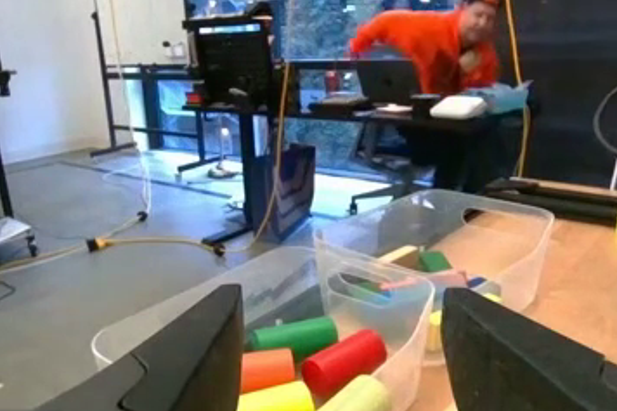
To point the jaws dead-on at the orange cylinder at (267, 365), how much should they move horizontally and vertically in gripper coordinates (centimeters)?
1.8 centimeters to the left and 16.7 centimeters down
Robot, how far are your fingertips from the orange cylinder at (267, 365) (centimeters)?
28.1 centimeters
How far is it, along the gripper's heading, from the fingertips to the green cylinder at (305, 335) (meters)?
0.260 meters
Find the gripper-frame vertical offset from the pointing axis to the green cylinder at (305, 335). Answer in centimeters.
16.6 centimeters down
